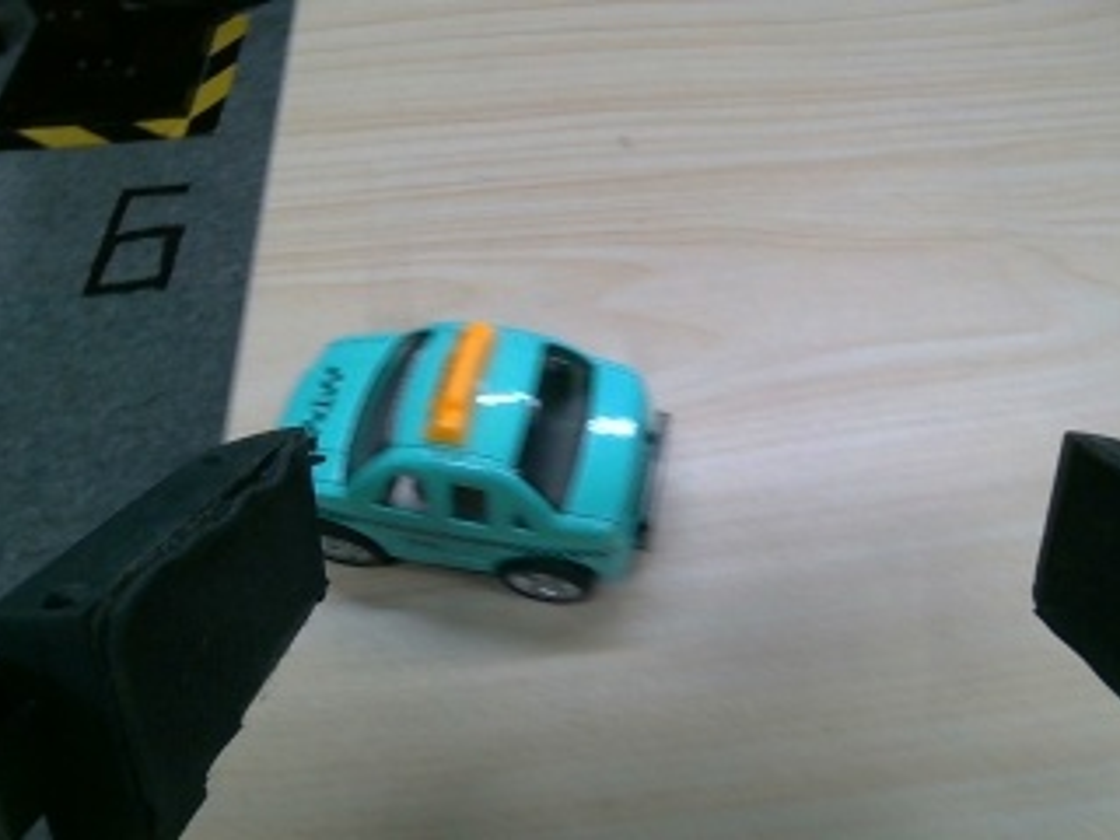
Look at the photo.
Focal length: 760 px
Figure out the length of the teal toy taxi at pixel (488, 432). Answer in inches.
2.4 inches

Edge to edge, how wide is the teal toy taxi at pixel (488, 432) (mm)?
39 millimetres

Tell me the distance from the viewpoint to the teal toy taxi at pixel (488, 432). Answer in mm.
112 millimetres

